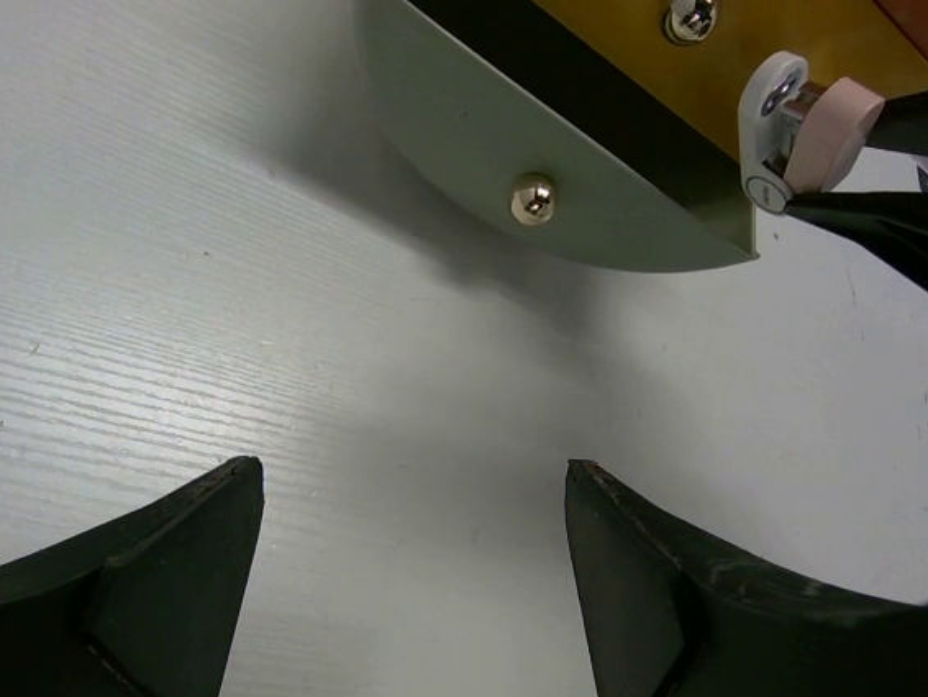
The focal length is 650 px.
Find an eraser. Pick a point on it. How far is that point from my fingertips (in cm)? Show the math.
Where the fingertips would meet: pixel (410, 472), depth ≈ 14.9 cm
Eraser: pixel (835, 133), depth ≈ 22.0 cm
Ahead = object depth - fingertip depth = 22.0 - 14.9 = 7.1 cm
Right of the fingertips ≈ 14.4 cm
Down from the fingertips ≈ -10.9 cm
Distance = √(ahead² + right² + down²) = √(7.1² + 14.4² + (-10.9)²) = 19.4 cm
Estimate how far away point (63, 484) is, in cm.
22.2
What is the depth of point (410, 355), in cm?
30.7
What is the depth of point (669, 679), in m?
0.08
